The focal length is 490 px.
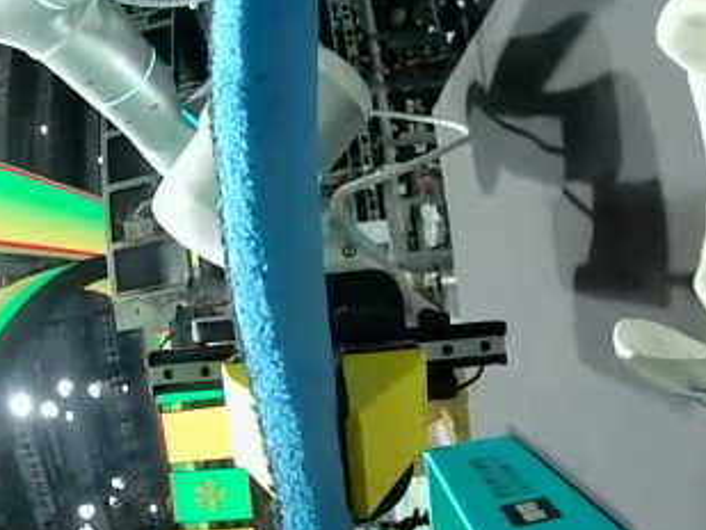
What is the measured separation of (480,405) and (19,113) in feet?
22.015

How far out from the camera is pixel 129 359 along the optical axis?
21.627ft

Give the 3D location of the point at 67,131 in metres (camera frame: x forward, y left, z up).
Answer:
(6.022, 4.123, 2.132)

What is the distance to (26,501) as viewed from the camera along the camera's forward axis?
169.25 inches

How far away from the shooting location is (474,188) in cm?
77.4

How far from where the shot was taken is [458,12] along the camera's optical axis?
8.713ft

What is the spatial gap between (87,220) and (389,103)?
4.750 meters

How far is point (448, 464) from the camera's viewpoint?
60.2cm

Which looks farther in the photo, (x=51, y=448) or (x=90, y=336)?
(x=90, y=336)

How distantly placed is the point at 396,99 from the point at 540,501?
2.373 m

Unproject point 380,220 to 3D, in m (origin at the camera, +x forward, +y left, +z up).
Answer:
(2.461, -0.137, 0.229)

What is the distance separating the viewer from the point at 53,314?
16.848 ft

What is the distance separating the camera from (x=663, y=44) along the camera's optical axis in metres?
0.145

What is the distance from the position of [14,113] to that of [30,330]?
2.861 meters

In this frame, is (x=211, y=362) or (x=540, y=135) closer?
(x=211, y=362)

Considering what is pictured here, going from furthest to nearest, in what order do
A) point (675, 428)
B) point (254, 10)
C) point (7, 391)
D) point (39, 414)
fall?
point (39, 414) > point (7, 391) > point (675, 428) > point (254, 10)

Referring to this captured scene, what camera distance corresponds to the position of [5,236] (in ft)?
13.806

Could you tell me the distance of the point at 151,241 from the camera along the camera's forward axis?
2.273 meters

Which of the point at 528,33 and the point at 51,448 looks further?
the point at 51,448

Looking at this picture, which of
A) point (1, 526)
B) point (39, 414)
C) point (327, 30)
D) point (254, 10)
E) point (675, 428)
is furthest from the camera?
point (39, 414)

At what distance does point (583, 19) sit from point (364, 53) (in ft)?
7.555

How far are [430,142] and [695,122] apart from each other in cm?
221.5

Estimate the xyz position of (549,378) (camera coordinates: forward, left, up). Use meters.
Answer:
(0.543, -0.239, -0.132)
